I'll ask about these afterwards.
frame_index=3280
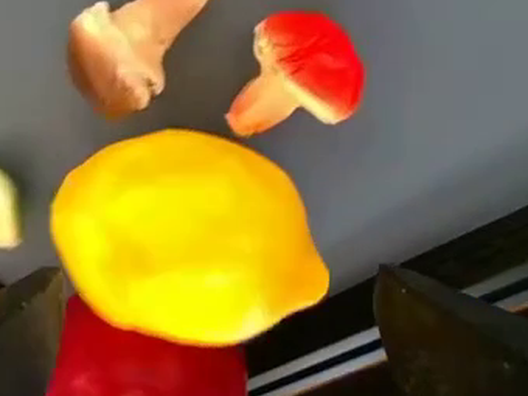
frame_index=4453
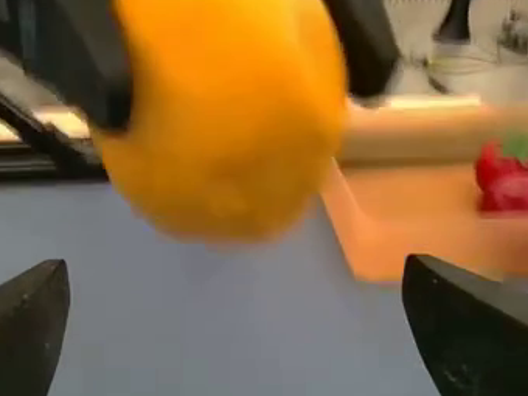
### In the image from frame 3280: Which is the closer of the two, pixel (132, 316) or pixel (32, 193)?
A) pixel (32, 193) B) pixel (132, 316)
B)

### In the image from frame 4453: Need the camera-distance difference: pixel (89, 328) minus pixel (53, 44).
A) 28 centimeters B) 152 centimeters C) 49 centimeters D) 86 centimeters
A)

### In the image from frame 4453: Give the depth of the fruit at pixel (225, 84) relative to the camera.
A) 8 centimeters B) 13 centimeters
A)

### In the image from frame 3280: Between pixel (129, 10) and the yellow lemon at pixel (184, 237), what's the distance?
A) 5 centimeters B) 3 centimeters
A)

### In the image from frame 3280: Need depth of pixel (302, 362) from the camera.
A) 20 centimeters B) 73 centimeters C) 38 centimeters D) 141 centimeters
A)

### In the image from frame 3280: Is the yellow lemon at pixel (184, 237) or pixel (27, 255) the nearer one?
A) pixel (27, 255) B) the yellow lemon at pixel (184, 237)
B)

